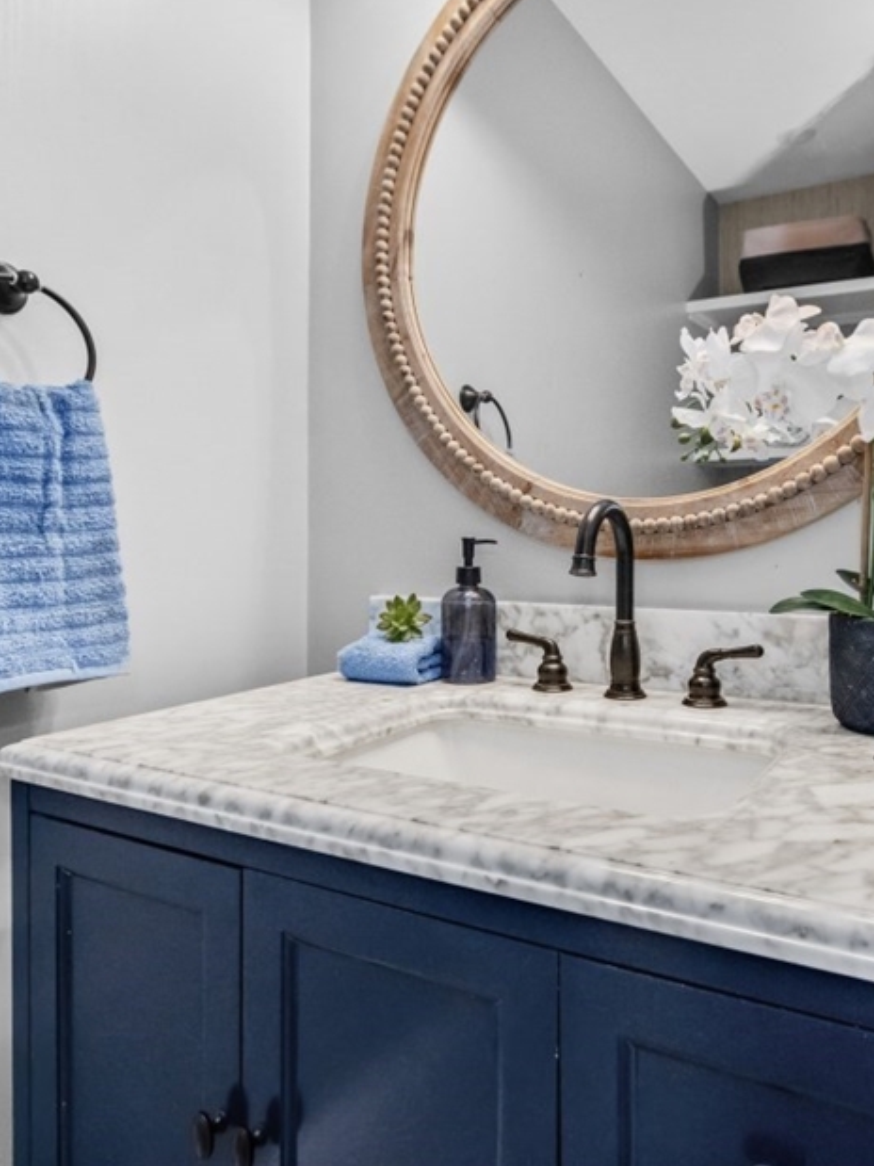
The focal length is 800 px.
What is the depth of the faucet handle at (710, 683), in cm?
93.6
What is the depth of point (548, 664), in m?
1.018
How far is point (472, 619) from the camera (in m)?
1.061
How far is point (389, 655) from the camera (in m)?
1.108
